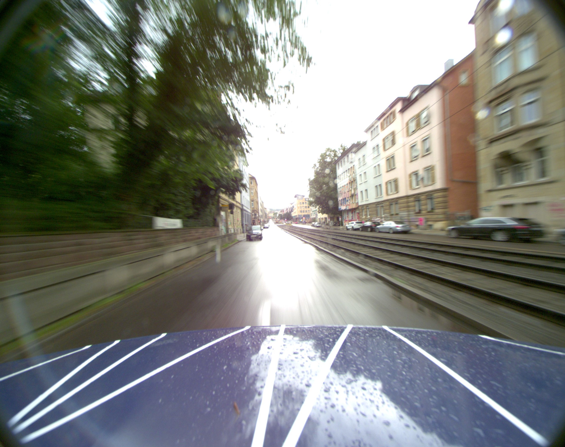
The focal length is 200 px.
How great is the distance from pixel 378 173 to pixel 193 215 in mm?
27927

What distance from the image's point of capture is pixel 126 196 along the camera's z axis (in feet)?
25.6

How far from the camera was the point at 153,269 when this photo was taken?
18.4ft

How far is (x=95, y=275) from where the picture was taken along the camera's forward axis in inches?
151

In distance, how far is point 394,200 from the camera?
2799 centimetres

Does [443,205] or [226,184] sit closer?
[226,184]

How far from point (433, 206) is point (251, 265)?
23.3 m

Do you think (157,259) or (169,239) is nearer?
(157,259)

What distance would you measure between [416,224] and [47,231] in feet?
96.6

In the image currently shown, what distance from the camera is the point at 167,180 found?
39.1 feet

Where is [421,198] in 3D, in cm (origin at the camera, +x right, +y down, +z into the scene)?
(1641, -317, 2354)

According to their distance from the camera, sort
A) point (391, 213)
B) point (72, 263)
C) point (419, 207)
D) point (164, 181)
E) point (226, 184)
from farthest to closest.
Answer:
point (391, 213) > point (419, 207) > point (226, 184) > point (164, 181) > point (72, 263)

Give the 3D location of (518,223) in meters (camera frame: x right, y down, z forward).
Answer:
(12.99, -0.13, 10.99)

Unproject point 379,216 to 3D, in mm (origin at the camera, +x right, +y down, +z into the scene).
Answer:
(15559, -1504, 32256)

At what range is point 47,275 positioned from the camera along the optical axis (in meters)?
4.68

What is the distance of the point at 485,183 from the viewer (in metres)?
16.1

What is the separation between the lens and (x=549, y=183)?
1236 centimetres

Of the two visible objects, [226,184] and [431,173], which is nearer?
[226,184]

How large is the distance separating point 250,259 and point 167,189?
7.51m

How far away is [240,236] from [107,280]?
2116cm

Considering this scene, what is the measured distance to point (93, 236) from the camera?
5954mm

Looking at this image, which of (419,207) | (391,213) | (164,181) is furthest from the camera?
(391,213)

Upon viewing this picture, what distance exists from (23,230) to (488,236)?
22.3 m
